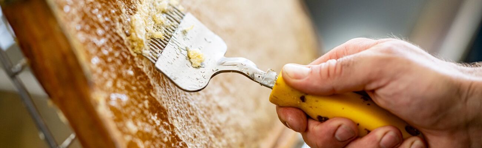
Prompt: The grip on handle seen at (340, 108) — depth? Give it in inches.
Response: ~9.4 inches.

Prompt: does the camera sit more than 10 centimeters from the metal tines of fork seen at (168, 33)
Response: Yes.

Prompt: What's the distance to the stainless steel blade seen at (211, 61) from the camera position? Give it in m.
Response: ~0.259 meters.

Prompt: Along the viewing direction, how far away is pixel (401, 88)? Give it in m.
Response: ~0.238 meters.

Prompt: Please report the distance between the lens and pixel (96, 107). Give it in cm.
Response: ~20.1 centimeters.

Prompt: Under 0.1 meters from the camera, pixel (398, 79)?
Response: No.

